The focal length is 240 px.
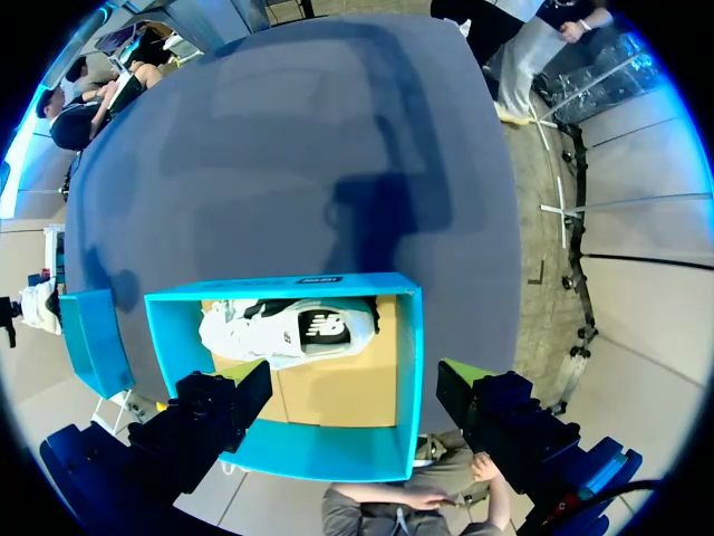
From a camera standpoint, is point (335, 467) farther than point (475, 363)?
No

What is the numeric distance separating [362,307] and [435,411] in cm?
28.6

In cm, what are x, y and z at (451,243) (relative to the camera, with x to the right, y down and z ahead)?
(15.3, -4.6, 35.3)

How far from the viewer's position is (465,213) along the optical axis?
0.348 metres

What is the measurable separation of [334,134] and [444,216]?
0.227 m

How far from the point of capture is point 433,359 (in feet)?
1.222

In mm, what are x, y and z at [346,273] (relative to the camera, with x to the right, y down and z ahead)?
(-14, 0, 365)

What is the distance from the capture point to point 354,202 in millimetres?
355

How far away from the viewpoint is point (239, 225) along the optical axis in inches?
14.39

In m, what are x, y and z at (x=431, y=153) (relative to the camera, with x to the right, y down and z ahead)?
(0.126, -0.198, 0.341)

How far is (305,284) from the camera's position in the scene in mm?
267

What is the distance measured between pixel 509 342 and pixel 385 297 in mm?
261

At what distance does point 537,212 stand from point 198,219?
5.075ft

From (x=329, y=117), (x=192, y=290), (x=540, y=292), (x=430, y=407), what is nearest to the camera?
(x=192, y=290)

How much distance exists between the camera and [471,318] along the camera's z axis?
1.191ft

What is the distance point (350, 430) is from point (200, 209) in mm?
508

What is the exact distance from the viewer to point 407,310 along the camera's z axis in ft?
0.873

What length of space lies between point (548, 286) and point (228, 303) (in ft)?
5.163

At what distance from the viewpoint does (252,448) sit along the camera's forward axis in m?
0.309

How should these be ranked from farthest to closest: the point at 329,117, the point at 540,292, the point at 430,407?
the point at 540,292 → the point at 430,407 → the point at 329,117

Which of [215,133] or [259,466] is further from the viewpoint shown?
[215,133]

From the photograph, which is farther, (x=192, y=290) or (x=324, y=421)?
(x=324, y=421)

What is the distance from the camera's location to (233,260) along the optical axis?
372 millimetres
